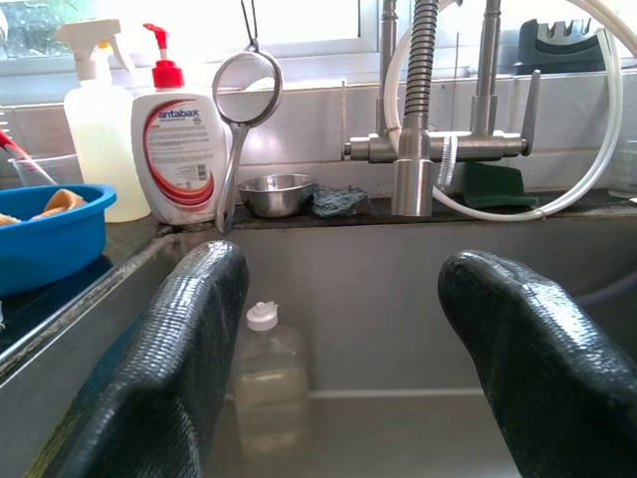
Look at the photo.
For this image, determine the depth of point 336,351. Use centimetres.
Roughly 46.3 centimetres.
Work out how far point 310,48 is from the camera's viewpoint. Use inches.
Roughly 19.5 inches from the viewpoint.
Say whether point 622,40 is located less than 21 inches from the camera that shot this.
Yes.
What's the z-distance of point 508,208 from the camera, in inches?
15.7 inches, roughly.
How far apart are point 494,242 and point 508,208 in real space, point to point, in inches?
About 1.5 inches apart.
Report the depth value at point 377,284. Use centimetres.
43.1 centimetres, roughly.
